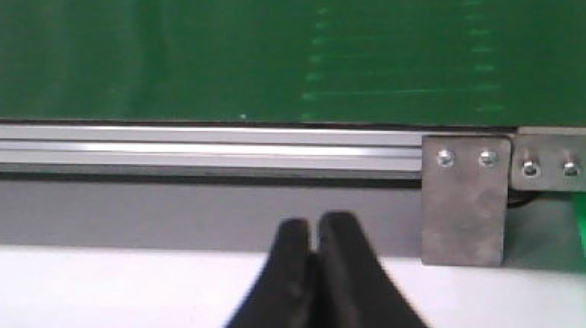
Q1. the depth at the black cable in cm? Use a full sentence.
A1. Seen from the camera, the black cable lies at a depth of 34.1 centimeters.

